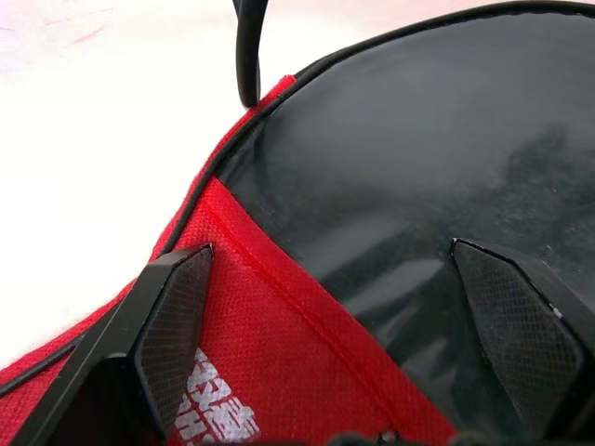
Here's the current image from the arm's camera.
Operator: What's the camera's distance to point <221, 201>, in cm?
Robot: about 10.8 cm
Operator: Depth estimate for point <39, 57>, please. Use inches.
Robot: about 7.3 in
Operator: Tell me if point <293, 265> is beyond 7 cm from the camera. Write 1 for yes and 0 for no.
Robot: 1
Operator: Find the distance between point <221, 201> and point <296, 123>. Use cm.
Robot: about 3.9 cm
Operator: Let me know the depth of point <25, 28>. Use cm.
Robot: about 19.7 cm
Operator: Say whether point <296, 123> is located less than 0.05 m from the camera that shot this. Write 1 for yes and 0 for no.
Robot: 0
